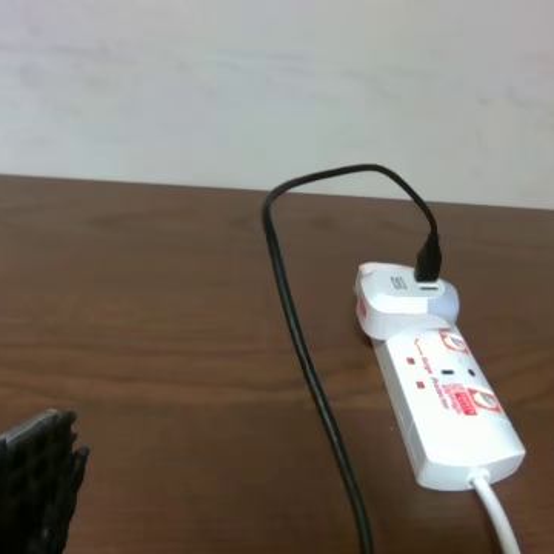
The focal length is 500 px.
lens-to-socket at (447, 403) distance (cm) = 30
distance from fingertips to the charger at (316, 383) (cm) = 25
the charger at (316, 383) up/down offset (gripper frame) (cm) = 14 down
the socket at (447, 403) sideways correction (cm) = 8 right
